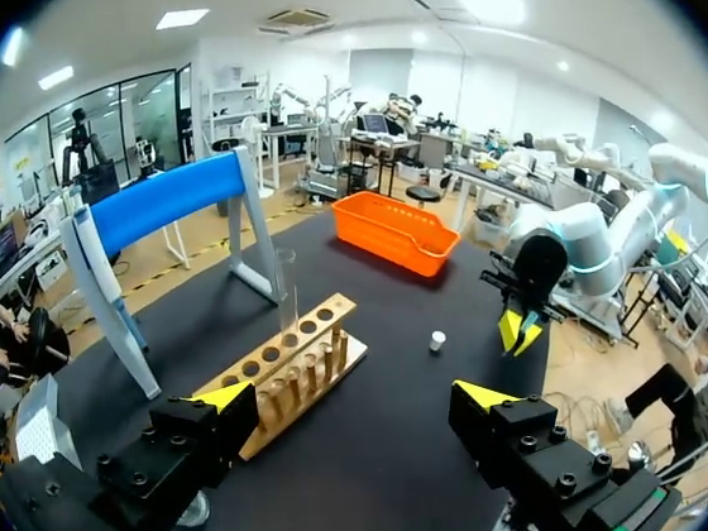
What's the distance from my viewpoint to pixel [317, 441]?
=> 27.7 centimeters
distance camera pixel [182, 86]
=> 372.1 centimeters
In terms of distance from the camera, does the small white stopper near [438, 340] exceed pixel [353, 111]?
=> no
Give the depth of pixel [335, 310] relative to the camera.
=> 35.5 centimeters
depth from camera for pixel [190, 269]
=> 176.9 centimeters
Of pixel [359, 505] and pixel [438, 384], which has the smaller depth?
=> pixel [359, 505]
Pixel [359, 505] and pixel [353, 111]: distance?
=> 352.7 centimeters
